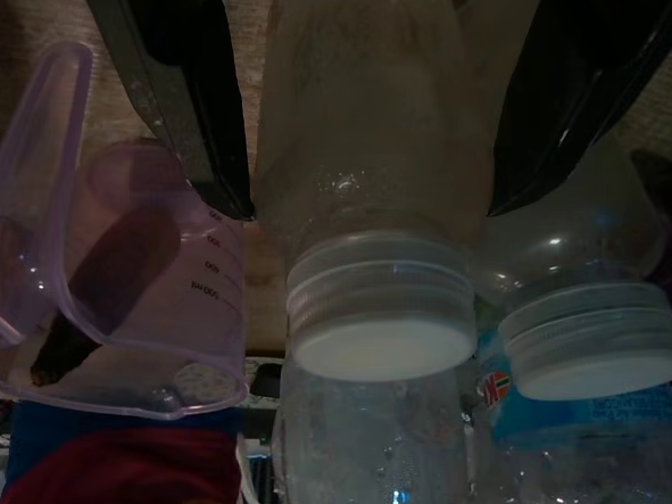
pixel 209,170 camera distance	3.2 inches
pixel 94,52 camera depth	6.3 inches
measured distance pixel 433,278 to pixel 370,189	0.7 inches
depth reading for pixel 370,189	3.1 inches
pixel 607,82 camera range	2.6 inches
